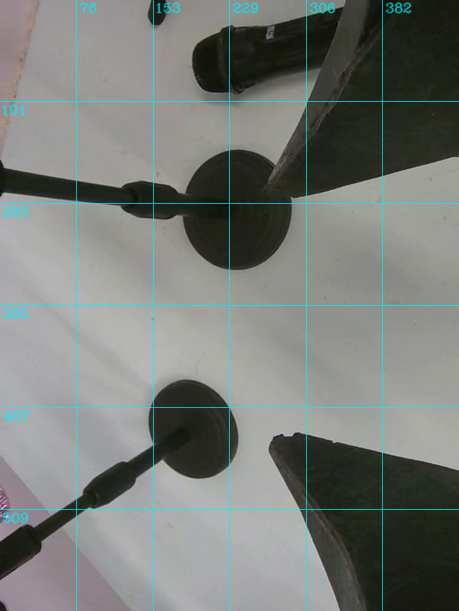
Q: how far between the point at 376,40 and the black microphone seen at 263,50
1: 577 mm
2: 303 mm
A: 2
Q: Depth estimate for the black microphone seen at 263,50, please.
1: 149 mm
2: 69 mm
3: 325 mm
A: 3
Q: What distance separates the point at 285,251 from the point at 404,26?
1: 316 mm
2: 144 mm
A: 1
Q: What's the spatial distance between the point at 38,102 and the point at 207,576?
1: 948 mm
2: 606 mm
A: 2
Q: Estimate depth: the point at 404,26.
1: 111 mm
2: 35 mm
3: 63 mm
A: 3
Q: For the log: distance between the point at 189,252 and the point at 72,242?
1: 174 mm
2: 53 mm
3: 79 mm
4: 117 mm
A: 1
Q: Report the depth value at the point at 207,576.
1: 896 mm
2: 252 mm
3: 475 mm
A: 3
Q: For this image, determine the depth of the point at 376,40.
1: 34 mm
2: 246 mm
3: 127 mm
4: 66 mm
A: 4
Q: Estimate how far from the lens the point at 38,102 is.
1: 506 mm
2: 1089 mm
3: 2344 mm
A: 1
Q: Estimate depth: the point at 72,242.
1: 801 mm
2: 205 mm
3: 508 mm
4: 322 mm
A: 3
